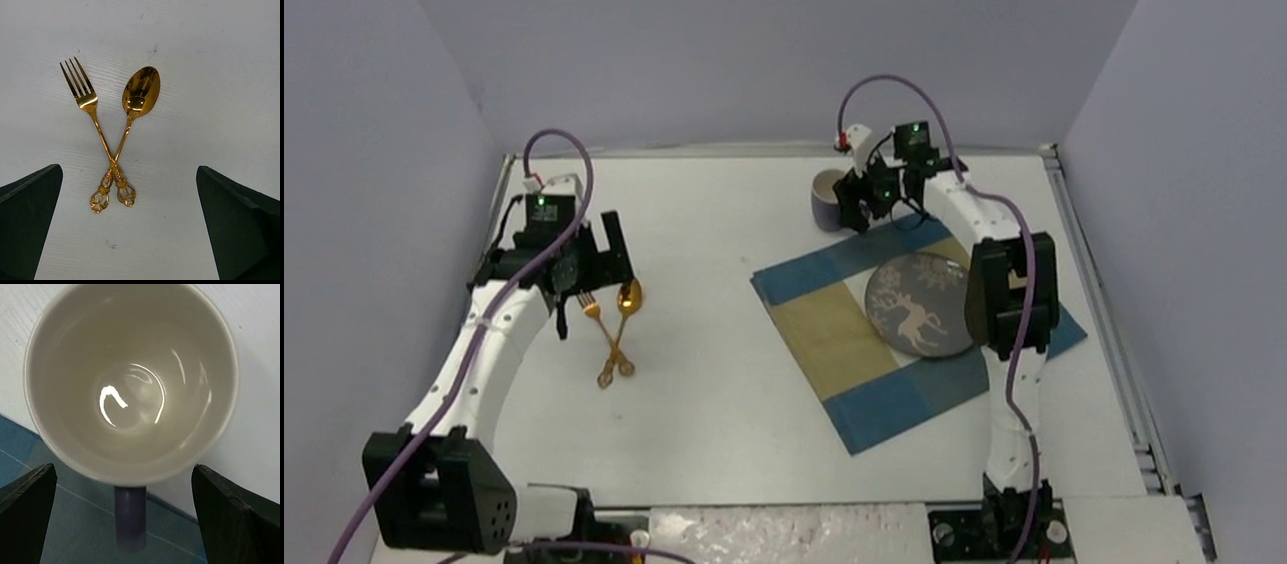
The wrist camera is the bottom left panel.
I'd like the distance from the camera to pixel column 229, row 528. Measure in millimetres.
97 mm
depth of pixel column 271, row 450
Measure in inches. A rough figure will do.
8 in
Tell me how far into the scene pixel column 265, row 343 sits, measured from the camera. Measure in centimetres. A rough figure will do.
22 cm
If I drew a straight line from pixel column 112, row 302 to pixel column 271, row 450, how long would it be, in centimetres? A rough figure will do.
16 cm
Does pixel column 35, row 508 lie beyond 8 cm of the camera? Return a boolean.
true
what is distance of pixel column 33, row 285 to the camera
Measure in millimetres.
206 mm
